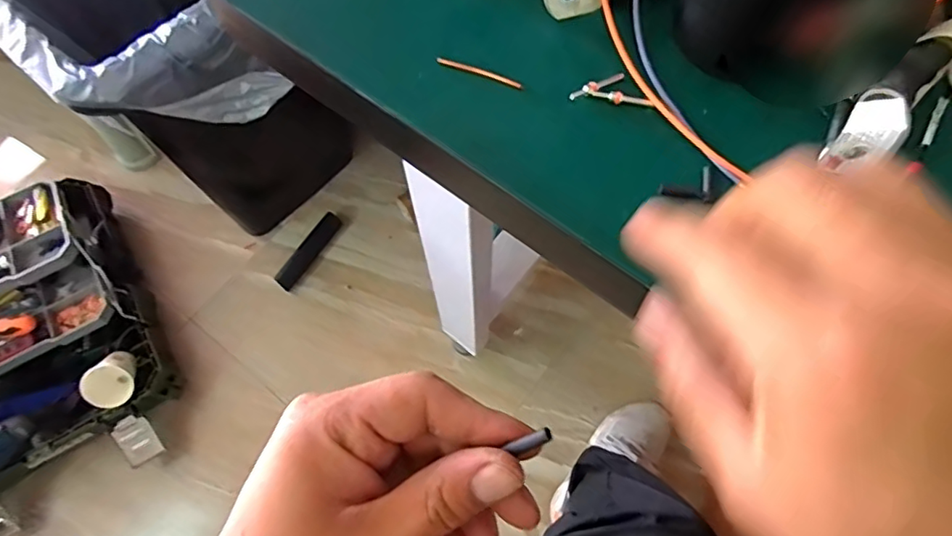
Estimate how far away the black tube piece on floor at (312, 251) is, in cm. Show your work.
Endpoints: (337, 215), (280, 286)
Real size ≈ 18.2 cm
Size in the image = sqrt((337 - 280)^2 + (286 - 215)^2) = 91 px
Focal length ≈ 560 px
Distance from the camera = focal length * real size / size in the image = 560 * 18.2 / 91 = 112.0 cm
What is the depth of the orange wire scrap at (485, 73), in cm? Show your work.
Endpoints: (436, 58), (522, 86)
Real size ≈ 4.5 cm
Size in the image = sqrt((522 - 436)^2 + (86 - 58)^2) = 90 px
Distance from the camera = focal length * real size / size in the image = 560 * 4.5 / 90 = 28.0 cm
